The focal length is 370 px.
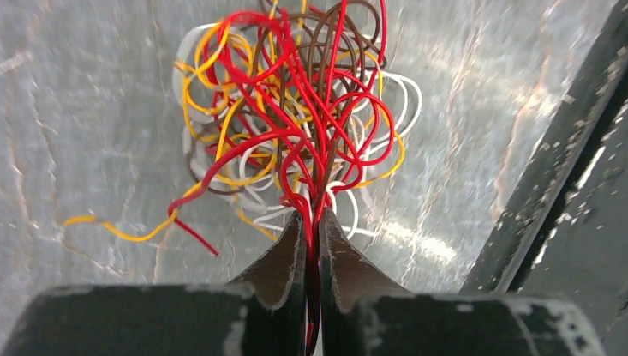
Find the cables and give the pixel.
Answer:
(293, 120)

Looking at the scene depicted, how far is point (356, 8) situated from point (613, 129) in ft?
0.537

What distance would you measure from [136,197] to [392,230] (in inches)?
6.14

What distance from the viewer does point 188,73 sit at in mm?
210

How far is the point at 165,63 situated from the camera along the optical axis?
0.210 m

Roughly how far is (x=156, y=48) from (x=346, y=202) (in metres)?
0.141

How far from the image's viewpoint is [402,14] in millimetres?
201

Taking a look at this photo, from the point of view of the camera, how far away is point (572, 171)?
0.214 metres

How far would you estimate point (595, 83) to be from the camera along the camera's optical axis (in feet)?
0.673

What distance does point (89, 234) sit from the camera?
22.9cm

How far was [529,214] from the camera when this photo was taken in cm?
22.1

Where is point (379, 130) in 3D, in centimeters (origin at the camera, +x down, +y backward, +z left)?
(-2.7, -21.2, -3.8)

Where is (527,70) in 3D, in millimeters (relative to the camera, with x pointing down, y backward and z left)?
(-61, -205, -121)

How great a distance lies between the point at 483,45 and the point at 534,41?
0.028 metres

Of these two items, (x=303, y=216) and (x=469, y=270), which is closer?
(x=303, y=216)

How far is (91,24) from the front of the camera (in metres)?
0.207

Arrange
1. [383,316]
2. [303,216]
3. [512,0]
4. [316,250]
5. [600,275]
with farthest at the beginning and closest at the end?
1. [600,275]
2. [512,0]
3. [303,216]
4. [316,250]
5. [383,316]

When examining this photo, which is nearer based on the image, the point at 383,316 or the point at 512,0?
the point at 383,316
